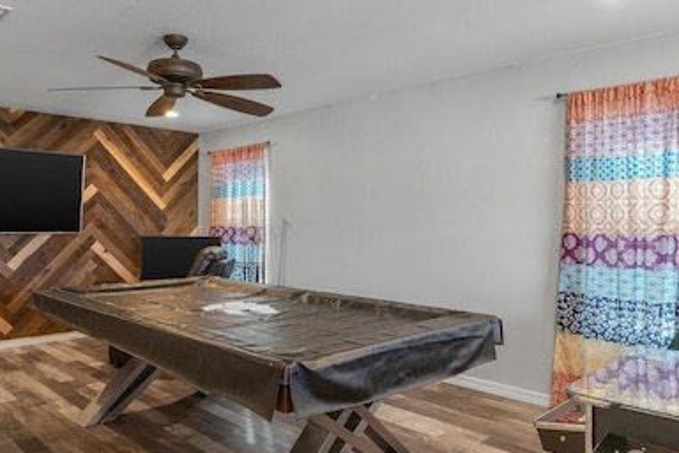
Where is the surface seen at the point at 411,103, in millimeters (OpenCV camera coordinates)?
(596, -1053, 4516)

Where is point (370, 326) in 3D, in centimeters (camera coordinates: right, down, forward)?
(14, 48, 245)

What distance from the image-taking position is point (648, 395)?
1.62 meters

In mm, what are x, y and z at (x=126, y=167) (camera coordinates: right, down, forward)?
(-2583, -708, 5971)

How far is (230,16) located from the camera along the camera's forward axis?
2.90 m

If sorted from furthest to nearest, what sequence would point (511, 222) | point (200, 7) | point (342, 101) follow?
point (342, 101) → point (511, 222) → point (200, 7)

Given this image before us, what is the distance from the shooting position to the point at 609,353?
345 cm

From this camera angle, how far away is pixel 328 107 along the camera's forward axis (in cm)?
518

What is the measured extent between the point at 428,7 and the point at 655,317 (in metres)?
2.33

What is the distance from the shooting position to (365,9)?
2890 millimetres

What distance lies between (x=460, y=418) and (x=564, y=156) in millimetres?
1942

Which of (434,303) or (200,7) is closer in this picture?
(200,7)

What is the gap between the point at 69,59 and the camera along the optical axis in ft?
11.7

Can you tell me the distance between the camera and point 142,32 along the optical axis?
3.07 metres

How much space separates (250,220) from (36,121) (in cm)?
252

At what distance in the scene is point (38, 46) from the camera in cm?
330

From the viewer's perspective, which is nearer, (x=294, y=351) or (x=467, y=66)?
(x=294, y=351)

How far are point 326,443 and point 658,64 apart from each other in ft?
10.1

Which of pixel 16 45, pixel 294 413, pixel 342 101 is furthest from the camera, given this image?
pixel 342 101

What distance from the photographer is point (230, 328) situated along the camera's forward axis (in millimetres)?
2385

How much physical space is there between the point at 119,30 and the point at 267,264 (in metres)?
3.20

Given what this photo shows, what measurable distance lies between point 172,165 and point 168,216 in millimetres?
663
